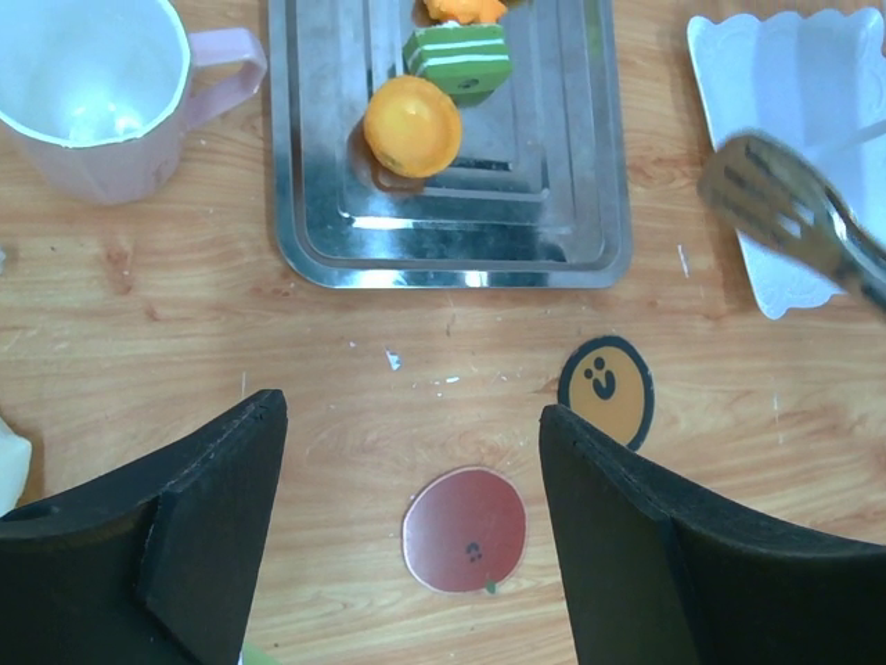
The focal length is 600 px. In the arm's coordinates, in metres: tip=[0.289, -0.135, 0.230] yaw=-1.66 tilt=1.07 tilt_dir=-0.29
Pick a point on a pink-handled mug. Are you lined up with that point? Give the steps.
Pink-handled mug: at (75, 68)
Spot straight below the gripper: (289, 424)
Offset right in the image ~ -0.123 m
Offset up in the image ~ 0.177 m
Image right, in the arm's axes = (cos(yaw), sin(yaw)) = (cos(-1.66), sin(-1.66)) = (-0.089, -0.996)
Image up, in the arm's axes = (-sin(yaw), cos(yaw)) = (0.996, -0.089)
Move = offset right * image right + offset up * image up = -0.123 * (-0.089, -0.996) + 0.177 * (0.996, -0.089) = (0.187, 0.107) m
New position = tip + move = (0.289, -0.135) + (0.187, 0.107) = (0.476, -0.028) m
Length of the move = sqrt(0.187**2 + 0.107**2) = 0.215 m
Lined up (within 0.02 m)? 0.215 >= 0.02, so no
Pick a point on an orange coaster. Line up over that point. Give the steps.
Orange coaster: at (605, 380)
Spot straight below the gripper: (289, 424)
Offset right in the image ~ 0.225 m
Offset up in the image ~ 0.036 m
Image right, in the arm's axes = (cos(yaw), sin(yaw)) = (cos(-1.66), sin(-1.66)) = (-0.089, -0.996)
Image up, in the arm's axes = (-sin(yaw), cos(yaw)) = (0.996, -0.089)
Move = offset right * image right + offset up * image up = 0.225 * (-0.089, -0.996) + 0.036 * (0.996, -0.089) = (0.016, -0.227) m
New position = tip + move = (0.289, -0.135) + (0.016, -0.227) = (0.305, -0.362) m
Length of the move = sqrt(0.016**2 + (-0.227)**2) = 0.228 m
Already lined up (within 0.02 m)? 0.228 >= 0.02, so no
